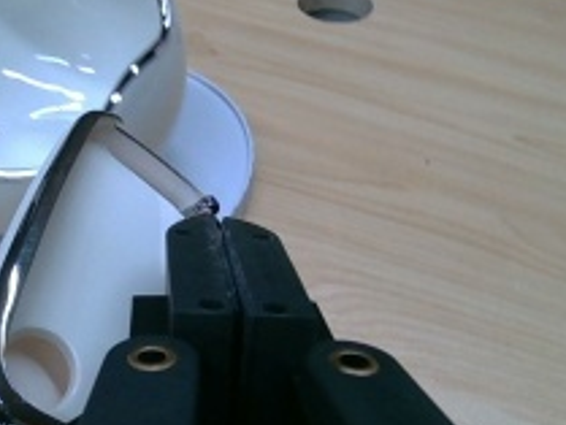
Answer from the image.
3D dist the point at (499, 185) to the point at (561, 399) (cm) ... 11.0
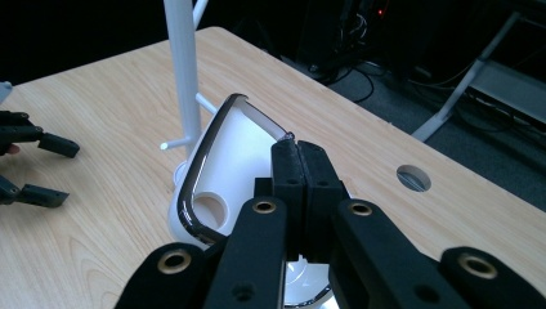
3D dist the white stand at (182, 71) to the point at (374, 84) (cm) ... 172.9
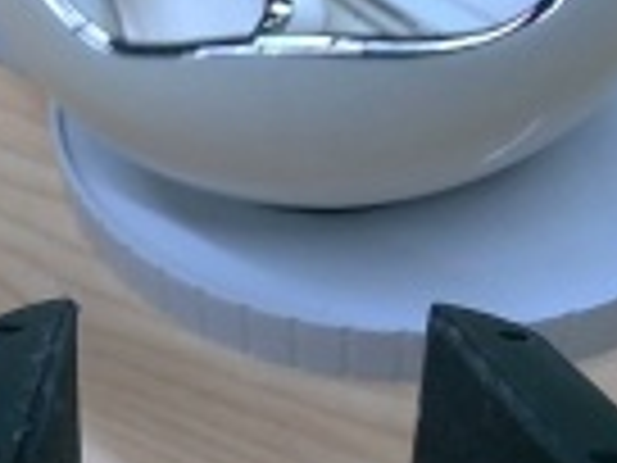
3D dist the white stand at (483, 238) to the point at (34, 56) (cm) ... 9.1
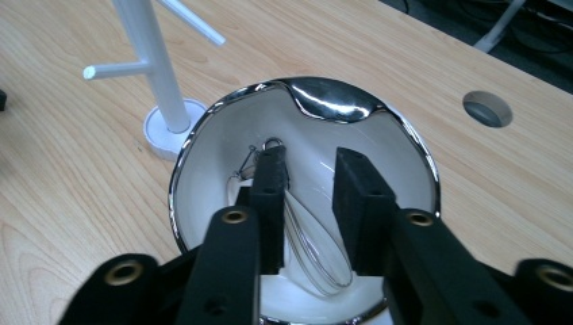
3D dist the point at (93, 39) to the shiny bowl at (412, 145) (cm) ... 35.2
